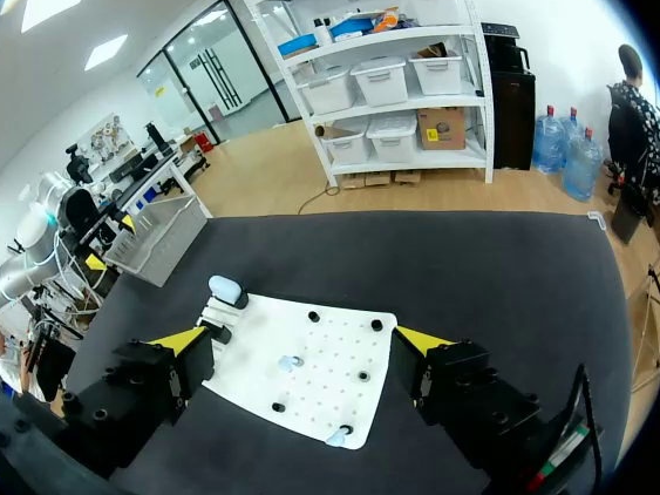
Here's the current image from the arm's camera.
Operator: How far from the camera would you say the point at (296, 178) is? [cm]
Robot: 213.5 centimeters
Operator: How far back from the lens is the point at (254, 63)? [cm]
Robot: 279.5 centimeters
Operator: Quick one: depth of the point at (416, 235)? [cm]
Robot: 35.0 centimeters
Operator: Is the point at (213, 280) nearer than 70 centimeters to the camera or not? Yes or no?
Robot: yes
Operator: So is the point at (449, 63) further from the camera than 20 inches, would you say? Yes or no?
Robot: yes
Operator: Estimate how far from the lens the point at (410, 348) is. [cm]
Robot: 8.5 centimeters
